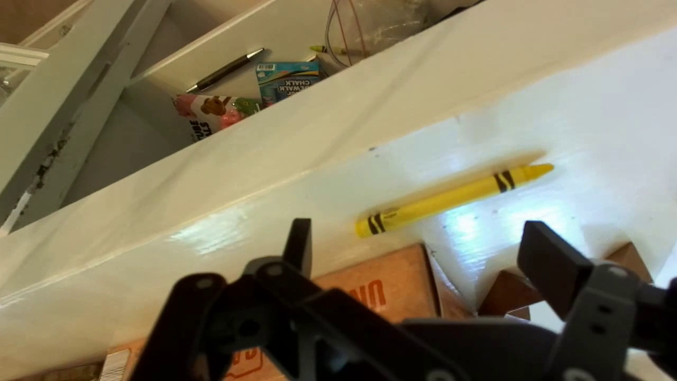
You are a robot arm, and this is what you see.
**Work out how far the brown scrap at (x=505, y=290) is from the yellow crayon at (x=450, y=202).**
104 mm

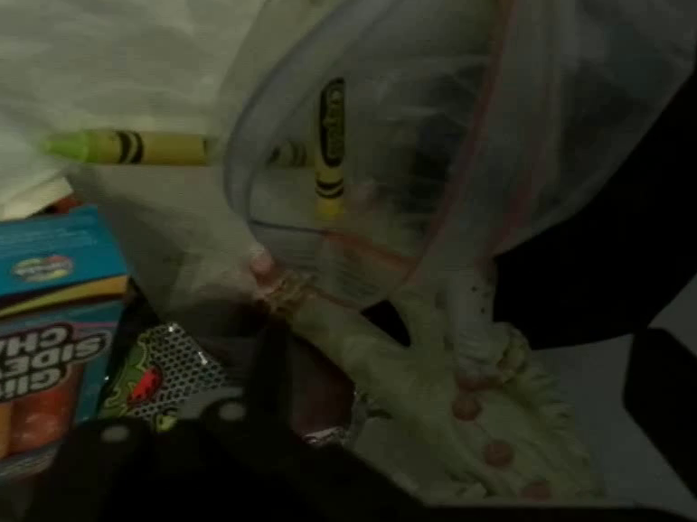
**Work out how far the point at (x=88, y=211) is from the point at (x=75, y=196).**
6 mm

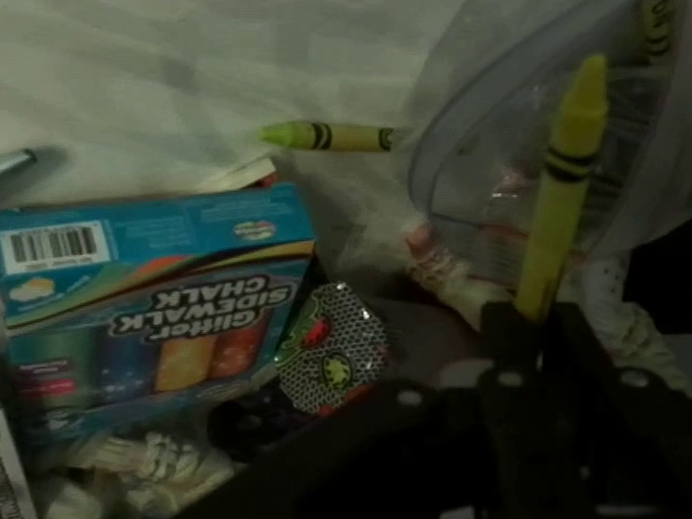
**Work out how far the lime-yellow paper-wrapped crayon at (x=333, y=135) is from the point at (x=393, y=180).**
48 mm

